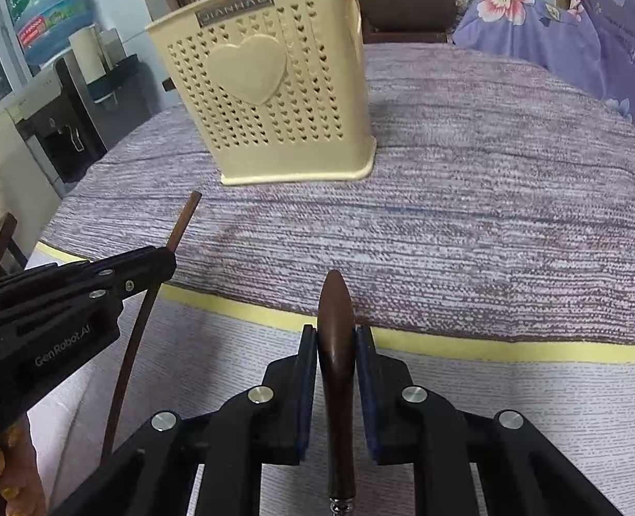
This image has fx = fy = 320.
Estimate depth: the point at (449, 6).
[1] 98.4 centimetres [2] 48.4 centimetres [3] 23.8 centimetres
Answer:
2
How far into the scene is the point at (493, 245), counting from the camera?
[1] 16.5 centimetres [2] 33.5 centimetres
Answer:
1
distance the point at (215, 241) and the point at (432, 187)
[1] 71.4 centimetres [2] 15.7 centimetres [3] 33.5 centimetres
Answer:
2
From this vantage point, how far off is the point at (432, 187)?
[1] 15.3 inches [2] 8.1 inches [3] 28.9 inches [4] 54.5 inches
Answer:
2
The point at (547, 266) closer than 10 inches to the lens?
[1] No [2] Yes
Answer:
2
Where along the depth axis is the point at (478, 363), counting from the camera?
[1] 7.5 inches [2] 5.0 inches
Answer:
2
